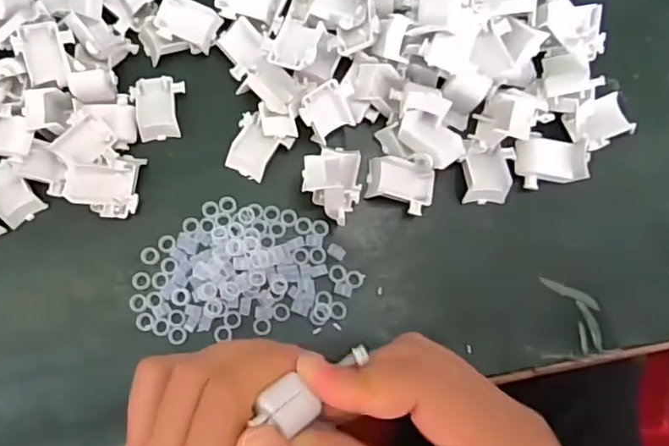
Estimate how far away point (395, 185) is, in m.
0.285
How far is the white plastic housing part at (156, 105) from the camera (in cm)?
30.7
